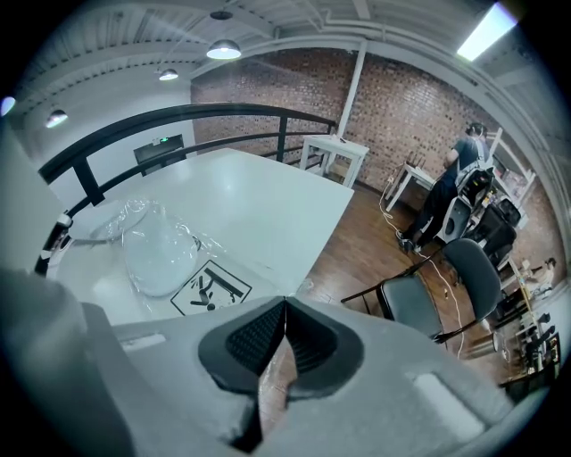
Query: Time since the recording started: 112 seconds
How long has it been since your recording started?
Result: It has been 112 seconds since the recording started.
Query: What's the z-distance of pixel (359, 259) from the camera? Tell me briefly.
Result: The depth at pixel (359, 259) is 1.18 m.
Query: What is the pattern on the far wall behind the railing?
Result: The far wall has a brick pattern.
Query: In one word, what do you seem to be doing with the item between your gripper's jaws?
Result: Holding
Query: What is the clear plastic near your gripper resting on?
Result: It is resting on a white tabletop.
